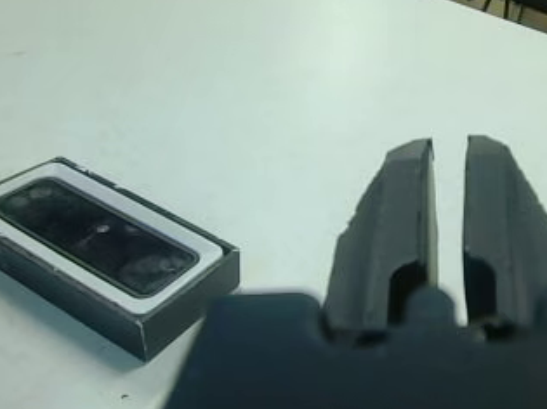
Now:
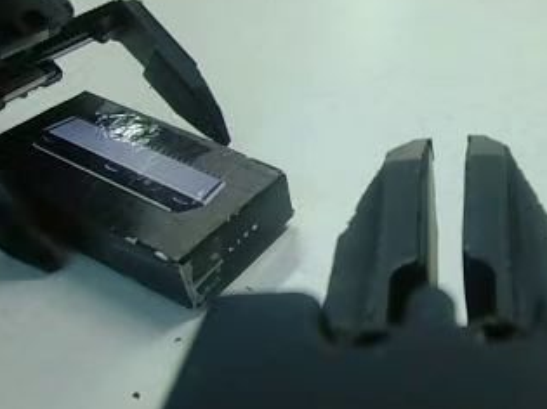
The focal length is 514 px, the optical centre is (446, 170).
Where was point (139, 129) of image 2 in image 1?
moved
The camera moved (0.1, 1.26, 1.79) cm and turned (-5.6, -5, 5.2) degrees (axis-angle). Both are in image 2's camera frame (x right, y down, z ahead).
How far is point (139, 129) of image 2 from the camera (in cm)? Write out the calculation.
Match in image 1: it moved, so can't triangulate
Depth ≈ 22.1 cm
